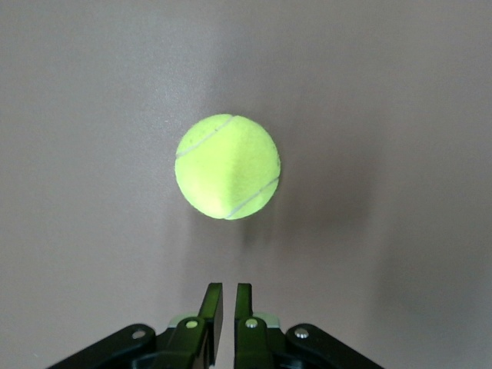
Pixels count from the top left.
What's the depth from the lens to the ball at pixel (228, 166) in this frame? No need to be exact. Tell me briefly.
About 17 centimeters.
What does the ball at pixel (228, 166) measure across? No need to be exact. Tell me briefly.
Looks like 7 centimeters.
